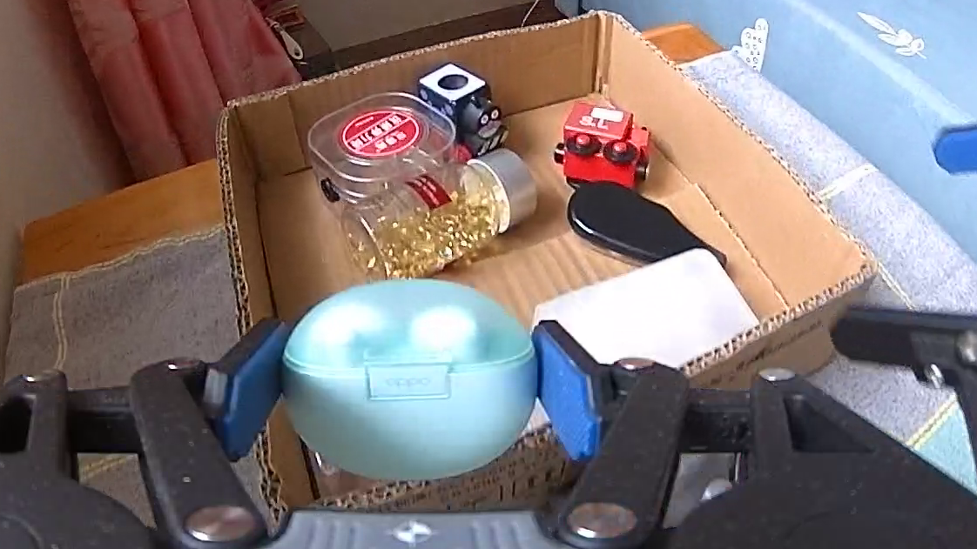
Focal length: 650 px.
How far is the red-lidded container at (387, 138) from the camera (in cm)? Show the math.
Real size ≈ 7.8 cm
Edge pixels: (314, 171), (441, 113)
Size in the image = sqrt((441 - 314)^2 + (171 - 113)^2) = 140 px
Distance = focal length * real size / size in the image = 650 * 7.8 / 140 = 36.2 cm
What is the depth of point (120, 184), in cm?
72.1
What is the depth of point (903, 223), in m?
0.32
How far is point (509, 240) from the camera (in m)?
0.33
